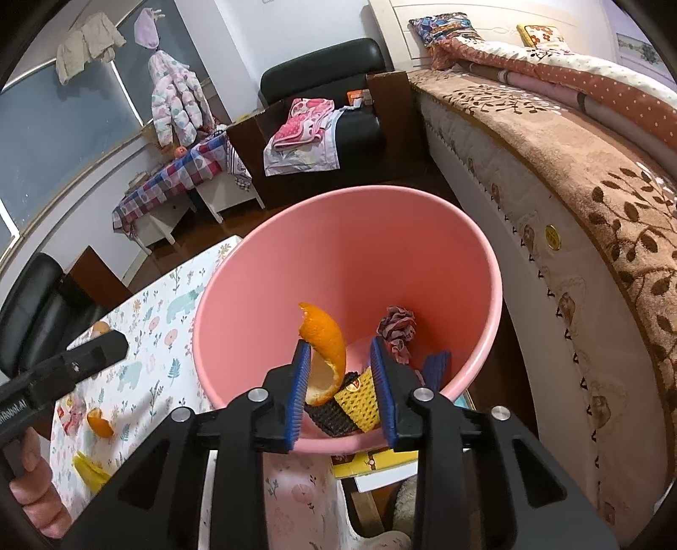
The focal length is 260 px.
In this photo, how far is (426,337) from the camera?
0.996 ft

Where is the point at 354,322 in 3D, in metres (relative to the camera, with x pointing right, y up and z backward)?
(0.020, -0.057, -0.345)

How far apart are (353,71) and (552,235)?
1.507 m

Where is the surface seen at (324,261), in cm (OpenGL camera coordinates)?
(-1.7, 2.0, -28.5)

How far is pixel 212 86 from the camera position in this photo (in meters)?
1.366

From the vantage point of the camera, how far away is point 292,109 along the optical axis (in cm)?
121.0

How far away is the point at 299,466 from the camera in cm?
19.2

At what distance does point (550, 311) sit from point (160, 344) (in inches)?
21.78

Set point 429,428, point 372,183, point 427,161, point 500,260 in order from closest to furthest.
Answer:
point 429,428, point 500,260, point 427,161, point 372,183

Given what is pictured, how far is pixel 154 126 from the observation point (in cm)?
120.2

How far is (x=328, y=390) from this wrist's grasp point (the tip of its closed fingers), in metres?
0.026

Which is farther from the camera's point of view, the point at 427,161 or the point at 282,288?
the point at 427,161

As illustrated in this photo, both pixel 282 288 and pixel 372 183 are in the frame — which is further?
pixel 372 183

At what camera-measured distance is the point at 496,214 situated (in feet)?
1.659

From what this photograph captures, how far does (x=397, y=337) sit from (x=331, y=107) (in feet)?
4.334

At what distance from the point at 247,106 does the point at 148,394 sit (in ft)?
6.345

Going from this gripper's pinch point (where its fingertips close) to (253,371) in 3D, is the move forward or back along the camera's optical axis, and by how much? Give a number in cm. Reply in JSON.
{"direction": "forward", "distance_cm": 7.7}

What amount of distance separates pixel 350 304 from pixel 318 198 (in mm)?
143

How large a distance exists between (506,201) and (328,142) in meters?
0.865

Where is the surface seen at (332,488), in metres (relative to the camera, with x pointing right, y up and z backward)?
(-0.008, -0.237, -0.226)

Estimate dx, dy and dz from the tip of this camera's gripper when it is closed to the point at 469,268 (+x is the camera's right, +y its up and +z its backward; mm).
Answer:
(91, 44, -41)

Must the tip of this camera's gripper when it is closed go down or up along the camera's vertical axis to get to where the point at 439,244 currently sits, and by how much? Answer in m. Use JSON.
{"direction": "up", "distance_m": 0.066}

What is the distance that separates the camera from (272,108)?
46.57 inches

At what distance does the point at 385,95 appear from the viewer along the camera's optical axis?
2.984 ft

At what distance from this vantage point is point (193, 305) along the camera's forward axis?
0.263m

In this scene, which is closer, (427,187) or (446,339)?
(446,339)

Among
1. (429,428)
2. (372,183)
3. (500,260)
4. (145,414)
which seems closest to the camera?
(429,428)
